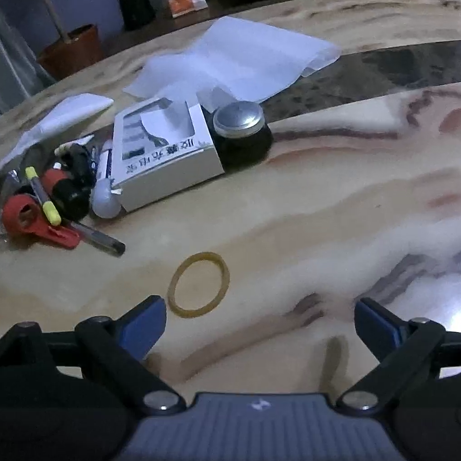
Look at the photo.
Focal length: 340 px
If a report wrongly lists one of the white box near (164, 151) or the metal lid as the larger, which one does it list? the metal lid
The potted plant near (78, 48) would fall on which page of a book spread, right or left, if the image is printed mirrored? right
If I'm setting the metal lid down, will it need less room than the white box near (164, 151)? yes
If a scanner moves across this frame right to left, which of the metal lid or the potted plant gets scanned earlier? the metal lid
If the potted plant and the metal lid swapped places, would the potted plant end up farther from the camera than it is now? no
